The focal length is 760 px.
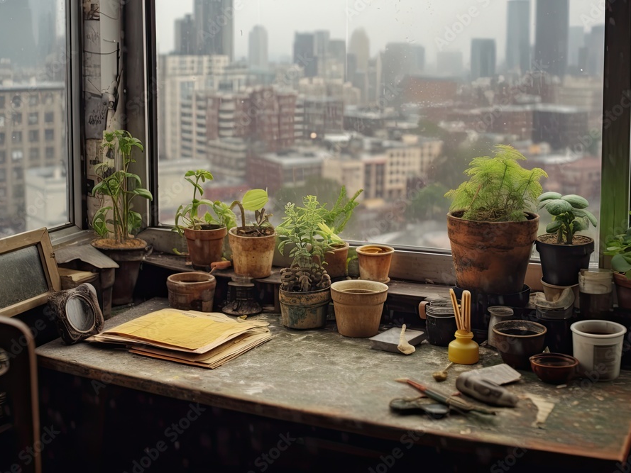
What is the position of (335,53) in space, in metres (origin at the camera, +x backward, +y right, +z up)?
(-2.95, 0.08, 0.71)

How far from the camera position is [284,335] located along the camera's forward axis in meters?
2.69

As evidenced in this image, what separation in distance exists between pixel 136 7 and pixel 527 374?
2.18m

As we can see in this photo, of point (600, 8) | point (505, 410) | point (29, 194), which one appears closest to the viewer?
point (505, 410)

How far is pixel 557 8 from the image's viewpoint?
260cm

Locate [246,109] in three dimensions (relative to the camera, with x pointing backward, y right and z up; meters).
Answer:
(-3.17, -0.29, 0.53)

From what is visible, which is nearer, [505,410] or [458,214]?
[505,410]

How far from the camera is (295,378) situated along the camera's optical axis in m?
2.28

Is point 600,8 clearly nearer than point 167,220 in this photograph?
Yes

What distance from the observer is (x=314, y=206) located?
9.39ft

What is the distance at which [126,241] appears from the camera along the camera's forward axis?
10.1 ft

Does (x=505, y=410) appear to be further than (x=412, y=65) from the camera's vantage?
No

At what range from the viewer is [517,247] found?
2.51 m

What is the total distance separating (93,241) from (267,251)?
74 cm

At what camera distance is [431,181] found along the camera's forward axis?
9.42ft

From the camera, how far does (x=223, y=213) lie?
3.09 metres

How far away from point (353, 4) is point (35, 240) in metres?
1.46

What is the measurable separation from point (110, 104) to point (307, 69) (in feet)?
2.84

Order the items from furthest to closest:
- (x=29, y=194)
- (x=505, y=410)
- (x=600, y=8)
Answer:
(x=29, y=194) → (x=600, y=8) → (x=505, y=410)

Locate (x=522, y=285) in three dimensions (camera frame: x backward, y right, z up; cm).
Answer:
(-259, 70, -17)

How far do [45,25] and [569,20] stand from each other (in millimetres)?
1980

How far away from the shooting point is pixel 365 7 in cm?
285

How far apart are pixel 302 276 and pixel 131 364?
2.23ft
